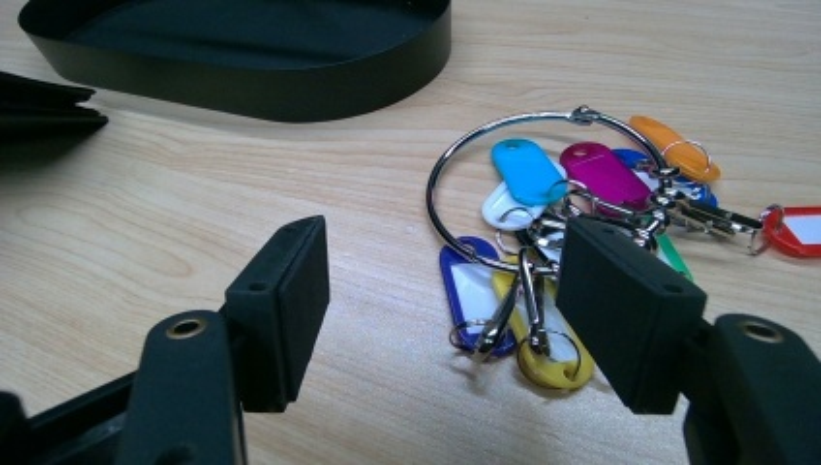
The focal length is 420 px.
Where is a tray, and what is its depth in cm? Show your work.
Location: (306, 49)
Endpoints: (49, 61), (446, 61)
Size in pixels = 446 - 49 = 397 px
Actual size: about 24.2 cm
Depth = focal length * actual size / size in pixels = 420 * 24.2 / 397 = 25.6 cm
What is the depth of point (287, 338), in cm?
7.1
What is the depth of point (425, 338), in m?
0.137
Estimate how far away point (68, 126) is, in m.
0.221
